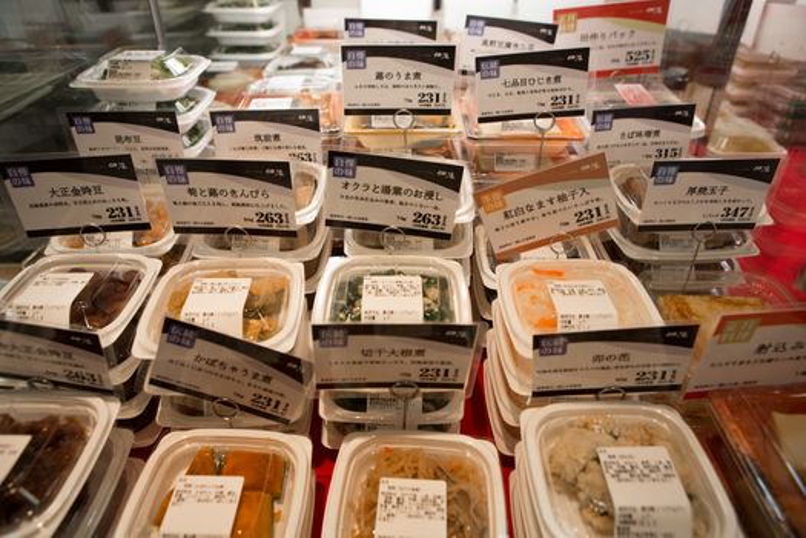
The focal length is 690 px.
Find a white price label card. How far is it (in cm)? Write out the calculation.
Position in the image: (393, 354)
Endpoints: (313, 355), (475, 354)
Size in pixels = √((475 - 313)² + (355 - 354)²) = 162 px
Physical size ≈ 10.9 cm
Distance from the camera = focal length · physical size / size in pixels = 690 · 10.9 / 162 = 46.4 cm
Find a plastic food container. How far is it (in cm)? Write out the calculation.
Position in the image: (258, 305)
Endpoints: (146, 308), (301, 295)
Size in pixels = √((301 - 146)² + (308 - 295)²) = 156 px
Physical size ≈ 12.2 cm
Distance from the camera = focal length · physical size / size in pixels = 690 · 12.2 / 156 = 54.0 cm
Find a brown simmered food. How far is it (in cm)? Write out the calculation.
Position in the image: (254, 305)
Endpoints: (171, 295), (281, 308)
Size in pixels = √((281 - 171)² + (308 - 295)²) = 111 px
Physical size ≈ 8.6 cm
Distance from the camera = focal length · physical size / size in pixels = 690 · 8.6 / 111 = 53.5 cm
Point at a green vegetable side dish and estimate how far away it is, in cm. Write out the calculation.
Position in the image: (429, 298)
Endpoints: (333, 302), (449, 297)
Size in pixels = √((449 - 333)² + (302 - 297)²) = 116 px
Physical size ≈ 9.1 cm
Distance from the camera = focal length · physical size / size in pixels = 690 · 9.1 / 116 = 54.1 cm
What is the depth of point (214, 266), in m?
0.58
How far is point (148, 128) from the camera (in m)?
0.63
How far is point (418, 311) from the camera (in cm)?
51.3
